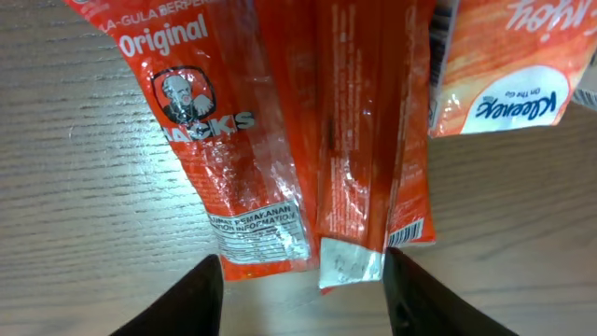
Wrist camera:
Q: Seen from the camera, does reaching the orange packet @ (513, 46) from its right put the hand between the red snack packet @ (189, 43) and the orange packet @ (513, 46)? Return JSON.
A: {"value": "no"}
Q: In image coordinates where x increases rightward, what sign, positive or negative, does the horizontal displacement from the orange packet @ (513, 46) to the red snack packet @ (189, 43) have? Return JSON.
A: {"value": "negative"}
